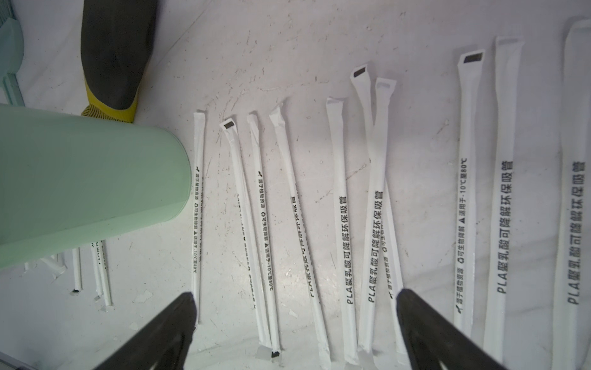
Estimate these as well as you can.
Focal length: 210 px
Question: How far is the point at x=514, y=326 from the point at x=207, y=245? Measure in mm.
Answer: The estimated distance from the point at x=207, y=245 to the point at x=514, y=326 is 276mm.

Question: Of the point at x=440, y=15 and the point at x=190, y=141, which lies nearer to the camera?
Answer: Out of the point at x=440, y=15 and the point at x=190, y=141, closest to the camera is the point at x=440, y=15.

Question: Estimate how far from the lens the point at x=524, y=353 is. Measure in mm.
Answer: The point at x=524, y=353 sits 162mm from the camera.

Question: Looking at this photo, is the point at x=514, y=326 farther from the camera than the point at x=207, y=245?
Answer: no

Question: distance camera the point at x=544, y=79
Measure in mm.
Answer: In camera coordinates, the point at x=544, y=79 has a depth of 144mm.

